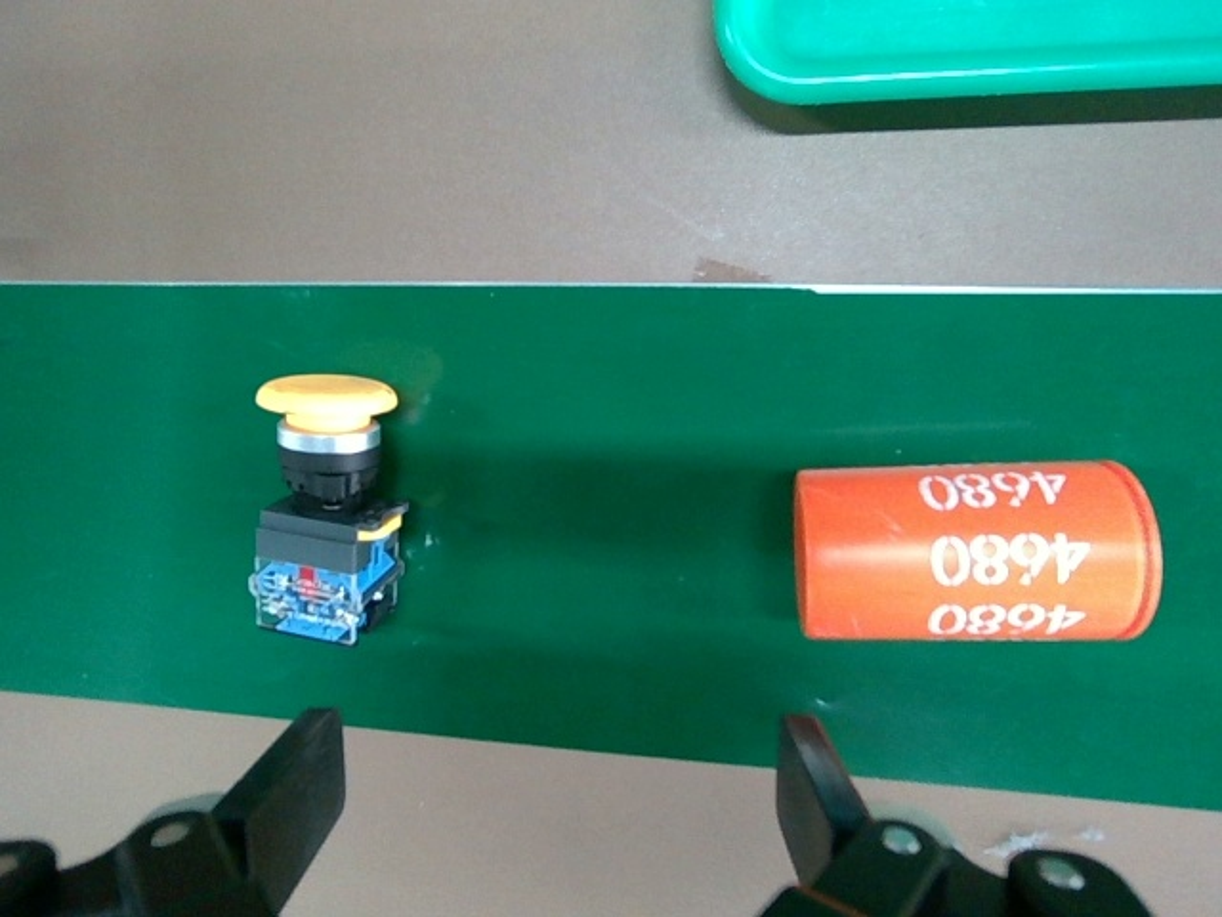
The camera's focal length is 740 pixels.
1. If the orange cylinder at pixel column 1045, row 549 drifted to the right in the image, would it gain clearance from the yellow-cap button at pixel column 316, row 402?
yes
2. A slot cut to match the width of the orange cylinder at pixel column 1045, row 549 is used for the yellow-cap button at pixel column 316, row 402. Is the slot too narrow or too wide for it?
too wide
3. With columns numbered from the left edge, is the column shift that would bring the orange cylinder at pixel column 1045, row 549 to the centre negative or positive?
negative
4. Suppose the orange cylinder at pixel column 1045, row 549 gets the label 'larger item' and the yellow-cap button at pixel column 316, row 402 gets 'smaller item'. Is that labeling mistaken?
no
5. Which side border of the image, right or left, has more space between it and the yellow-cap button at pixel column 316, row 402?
right
